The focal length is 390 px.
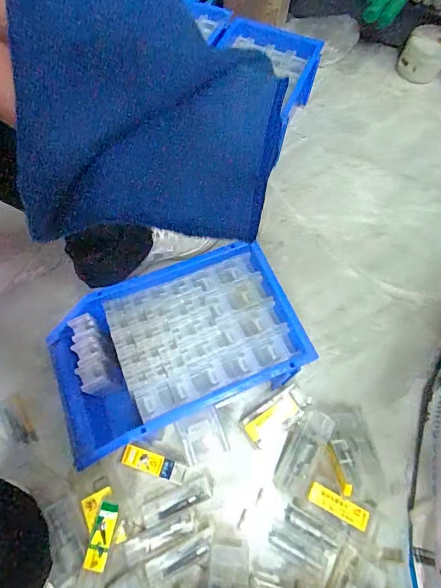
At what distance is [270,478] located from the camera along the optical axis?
0.602 meters

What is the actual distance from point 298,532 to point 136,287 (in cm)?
40.1

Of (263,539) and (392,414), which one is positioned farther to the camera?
(392,414)

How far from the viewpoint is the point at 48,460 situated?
1.941 ft

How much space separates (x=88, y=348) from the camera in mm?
560

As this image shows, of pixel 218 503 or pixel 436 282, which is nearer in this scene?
pixel 218 503

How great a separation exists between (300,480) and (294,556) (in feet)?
0.302

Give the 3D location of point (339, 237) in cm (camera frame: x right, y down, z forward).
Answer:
(22.8, -11.2, 75.9)

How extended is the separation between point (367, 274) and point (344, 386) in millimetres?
208

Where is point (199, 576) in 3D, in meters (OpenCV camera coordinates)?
(-0.028, 0.367, 0.560)

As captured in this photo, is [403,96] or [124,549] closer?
[124,549]

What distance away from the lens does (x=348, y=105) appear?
0.900m

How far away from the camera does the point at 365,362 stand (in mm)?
681

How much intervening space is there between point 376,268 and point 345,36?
0.593 metres

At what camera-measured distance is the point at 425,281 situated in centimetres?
71.9

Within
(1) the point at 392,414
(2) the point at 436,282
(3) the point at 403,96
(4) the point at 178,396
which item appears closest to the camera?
(4) the point at 178,396

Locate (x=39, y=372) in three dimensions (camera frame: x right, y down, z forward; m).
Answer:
(-0.297, 0.126, 0.656)

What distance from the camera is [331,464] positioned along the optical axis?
573mm

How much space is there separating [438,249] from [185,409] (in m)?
0.565

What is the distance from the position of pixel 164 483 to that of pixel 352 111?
0.857 m

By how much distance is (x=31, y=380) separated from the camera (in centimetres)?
64.9

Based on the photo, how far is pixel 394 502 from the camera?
1.971ft

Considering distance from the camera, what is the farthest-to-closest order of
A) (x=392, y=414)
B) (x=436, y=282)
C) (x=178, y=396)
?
(x=436, y=282) > (x=392, y=414) > (x=178, y=396)
